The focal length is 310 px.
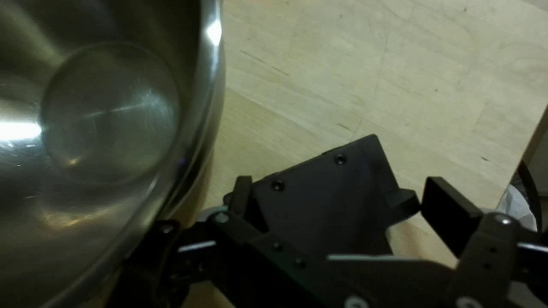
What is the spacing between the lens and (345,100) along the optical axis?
0.21 meters

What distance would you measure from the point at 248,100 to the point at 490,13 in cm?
16.8

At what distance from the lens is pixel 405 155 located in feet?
0.66

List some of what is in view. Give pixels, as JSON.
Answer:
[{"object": "steel bowl", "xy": [129, 214]}]

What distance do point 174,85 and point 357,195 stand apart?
0.14m

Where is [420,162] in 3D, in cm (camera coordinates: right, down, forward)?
(9.3, 0.5, 20.2)

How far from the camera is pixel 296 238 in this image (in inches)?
6.14

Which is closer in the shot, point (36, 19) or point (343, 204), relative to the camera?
point (343, 204)

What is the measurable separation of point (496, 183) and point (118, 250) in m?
0.21

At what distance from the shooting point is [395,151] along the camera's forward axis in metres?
0.20

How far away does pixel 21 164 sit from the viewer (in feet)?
0.66

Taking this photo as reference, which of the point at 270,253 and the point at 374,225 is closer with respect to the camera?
the point at 270,253

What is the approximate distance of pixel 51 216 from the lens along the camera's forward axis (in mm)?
193

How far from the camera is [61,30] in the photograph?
0.683 ft

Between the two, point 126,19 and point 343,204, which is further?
point 126,19

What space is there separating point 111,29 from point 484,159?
0.852ft

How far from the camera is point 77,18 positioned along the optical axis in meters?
0.20

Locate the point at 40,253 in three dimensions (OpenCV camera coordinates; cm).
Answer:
(-12.9, 5.4, 17.3)
